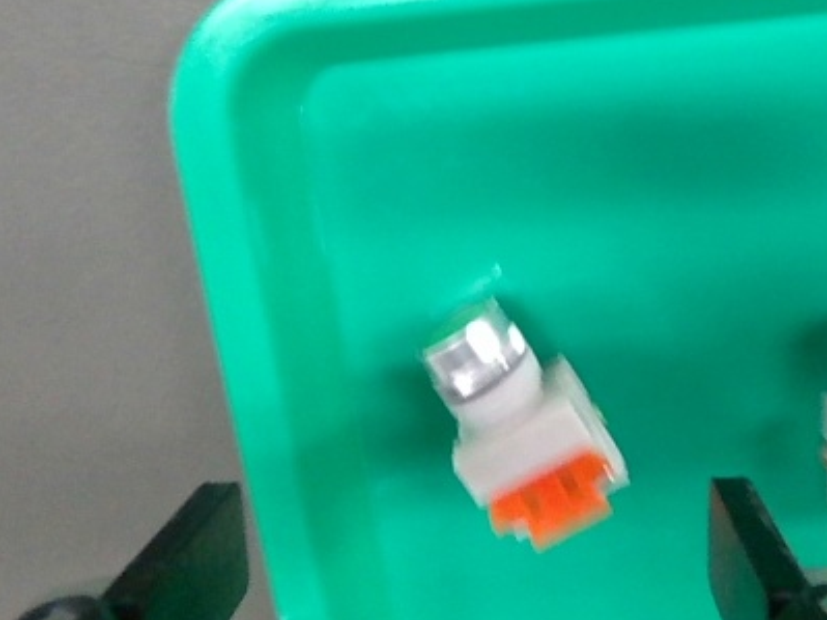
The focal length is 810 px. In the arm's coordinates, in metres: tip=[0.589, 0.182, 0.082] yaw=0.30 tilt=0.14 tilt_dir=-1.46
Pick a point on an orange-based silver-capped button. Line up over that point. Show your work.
Orange-based silver-capped button: at (519, 430)
Spot straight below the gripper: (496, 423)
Error right in the picture ≈ 0.006 m
Error up in the picture ≈ -0.002 m
Picture right, in the arm's axes = (cos(yaw), sin(yaw)) = (cos(0.30), sin(0.30)) = (0.955, 0.296)
Picture up, in the arm's axes = (-sin(yaw), cos(yaw)) = (-0.296, 0.955)
Move = error right · picture right + error up · picture up = 0.006 · (0.955, 0.296) + (-0.002) · (-0.296, 0.955) = (0.006, 0.000) m
New position = tip + move = (0.589, 0.182) + (0.006, 0.000) = (0.595, 0.182) m
Length of the move = √(0.006² + 0.000²) = 0.006 m
Lined up to begin with (within 0.02 m)? 0.006 < 0.02, so yes
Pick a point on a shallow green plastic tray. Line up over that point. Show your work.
Shallow green plastic tray: at (253, 347)
Spot straight below the gripper: (496, 423)
Error right in the picture ≈ -0.062 m
Error up in the picture ≈ 0.022 m
Picture right, in the arm's axes = (cos(yaw), sin(yaw)) = (cos(0.30), sin(0.30)) = (0.955, 0.296)
Picture up, in the arm's axes = (-sin(yaw), cos(yaw)) = (-0.296, 0.955)
Move = error right · picture right + error up · picture up = -0.062 · (0.955, 0.296) + 0.022 · (-0.296, 0.955) = (-0.066, 0.003) m
New position = tip + move = (0.589, 0.182) + (-0.066, 0.003) = (0.523, 0.185) m
Length of the move = √((-0.066)² + 0.003²) = 0.066 m
Lined up to begin with (within 0.02 m)? 0.066 ≥ 0.02, so no
